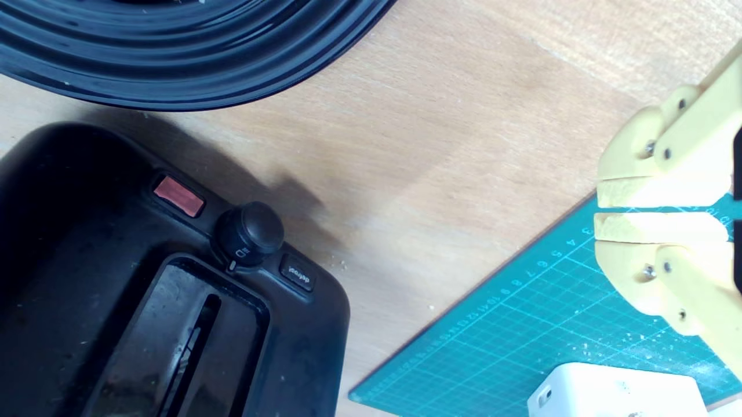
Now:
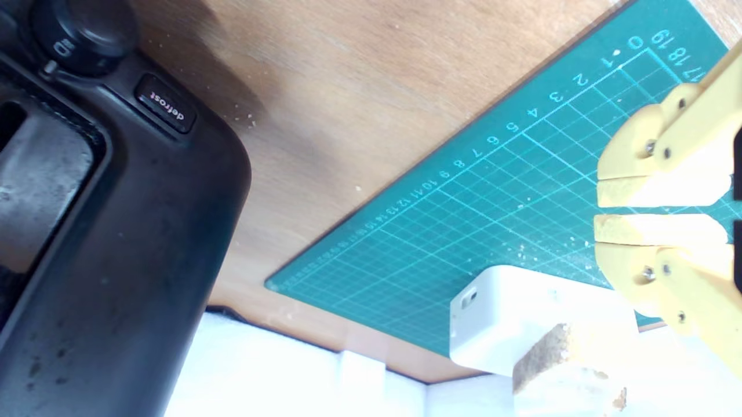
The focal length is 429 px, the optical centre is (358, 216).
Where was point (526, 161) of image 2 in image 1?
[574, 277]
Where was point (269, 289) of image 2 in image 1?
[352, 401]
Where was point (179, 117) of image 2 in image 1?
[306, 280]
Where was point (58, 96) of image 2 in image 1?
[239, 285]
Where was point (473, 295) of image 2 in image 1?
[548, 393]
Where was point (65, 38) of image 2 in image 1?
[244, 247]
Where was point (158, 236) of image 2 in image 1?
[303, 375]
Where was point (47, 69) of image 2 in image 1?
[231, 267]
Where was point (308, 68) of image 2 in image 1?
[389, 227]
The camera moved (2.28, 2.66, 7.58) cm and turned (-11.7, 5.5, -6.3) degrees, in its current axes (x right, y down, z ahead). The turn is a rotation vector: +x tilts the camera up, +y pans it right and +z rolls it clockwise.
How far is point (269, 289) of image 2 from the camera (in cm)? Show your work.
In image 1: (352, 401)
Lens distortion: small
Corrected for the turn = (352, 401) rotated by (11.7, -5.5, 6.3) degrees = (298, 302)
Shift in x = 298 − 269 = 29 px
Pixels from centre = 298 − 358 = -60 px
Depth = (focal length × move right − pixels from centre × move ahead) ÷ shift = (429 × 2.28 − (-60) × 7.58) ÷ 29 = (978.12 − (-454.8)) ÷ 29 = 1432.92 ÷ 29 = 49.4 cm
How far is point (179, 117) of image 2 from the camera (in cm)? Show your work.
In image 1: (306, 280)
Lens distortion: small
Corrected for the turn = (306, 280) rotated by (11.7, -5.5, 6.3) degrees = (262, 184)
Shift in x = 262 − 179 = 83 px
Pixels from centre = 262 − 358 = -96 px
Depth = (focal length × move right − pixels from centre × move ahead) ÷ shift = (429 × 2.28 − (-96) × 7.58) ÷ 83 = (978.12 − (-727.68)) ÷ 83 = 1705.8 ÷ 83 = 20.6 cm
